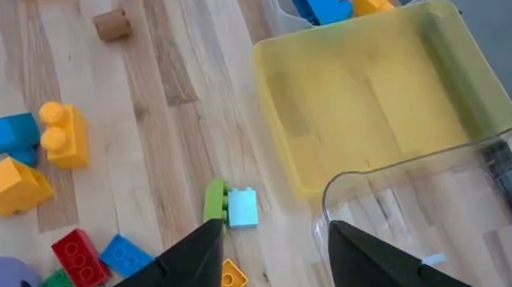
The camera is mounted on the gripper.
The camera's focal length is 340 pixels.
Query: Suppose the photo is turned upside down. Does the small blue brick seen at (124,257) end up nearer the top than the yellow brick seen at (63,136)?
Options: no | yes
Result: yes
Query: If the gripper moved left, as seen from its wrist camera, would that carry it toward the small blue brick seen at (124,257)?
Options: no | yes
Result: yes
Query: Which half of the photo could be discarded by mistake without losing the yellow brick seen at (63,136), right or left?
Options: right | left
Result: right
